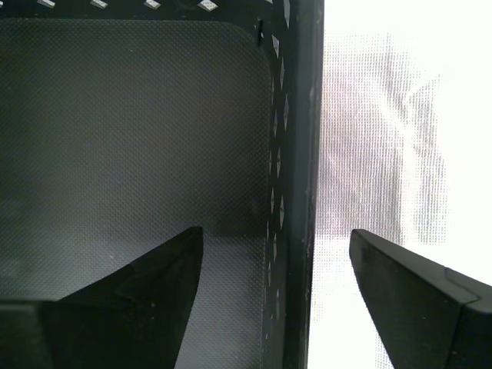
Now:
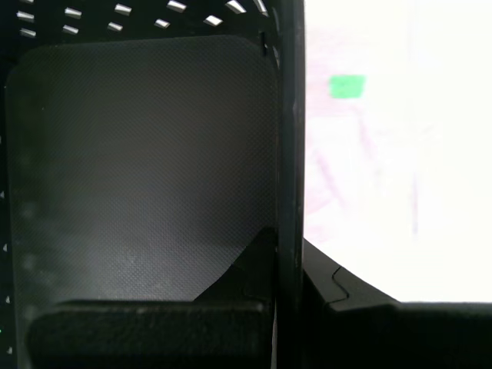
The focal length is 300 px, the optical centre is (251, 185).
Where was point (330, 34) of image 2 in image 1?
out of view
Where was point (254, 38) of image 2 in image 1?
moved
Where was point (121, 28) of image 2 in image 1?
moved
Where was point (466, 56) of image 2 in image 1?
out of view
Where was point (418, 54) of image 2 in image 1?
out of view
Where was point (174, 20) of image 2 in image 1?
moved
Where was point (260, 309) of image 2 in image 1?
on the gripper
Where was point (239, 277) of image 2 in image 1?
on the gripper
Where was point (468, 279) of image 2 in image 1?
out of view
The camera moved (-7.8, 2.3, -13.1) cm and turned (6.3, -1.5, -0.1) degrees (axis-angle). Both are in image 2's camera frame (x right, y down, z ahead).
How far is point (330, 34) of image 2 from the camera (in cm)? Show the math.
Same point in image 1: out of view, so can't triangulate
Estimated depth ≈ 25.0 cm
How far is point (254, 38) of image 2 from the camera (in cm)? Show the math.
Same point in image 1: it moved, so can't triangulate
Estimated depth ≈ 13.3 cm
